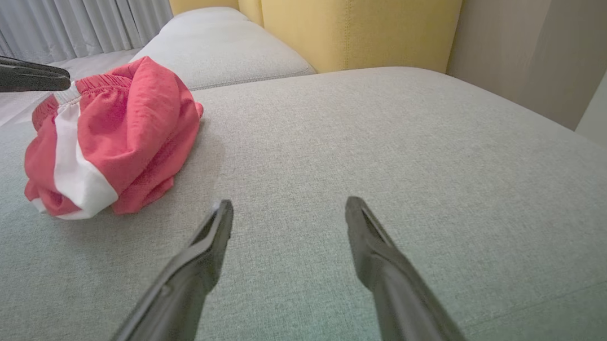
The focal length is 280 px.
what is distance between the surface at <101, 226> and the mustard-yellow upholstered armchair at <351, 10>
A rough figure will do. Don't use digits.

sixty-three centimetres

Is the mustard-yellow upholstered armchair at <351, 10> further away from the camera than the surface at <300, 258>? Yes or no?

yes

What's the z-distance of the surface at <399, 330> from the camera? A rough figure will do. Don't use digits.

six centimetres

